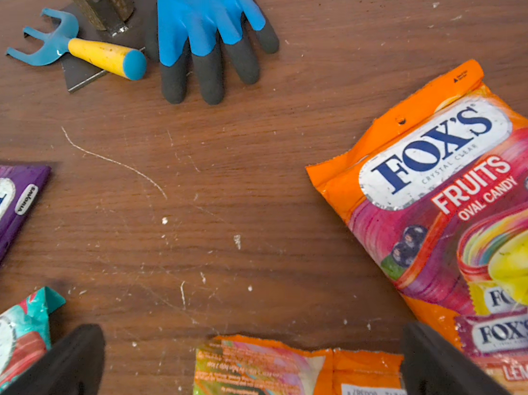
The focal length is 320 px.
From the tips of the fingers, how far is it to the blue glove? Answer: about 293 millimetres
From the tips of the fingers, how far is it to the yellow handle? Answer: about 256 millimetres
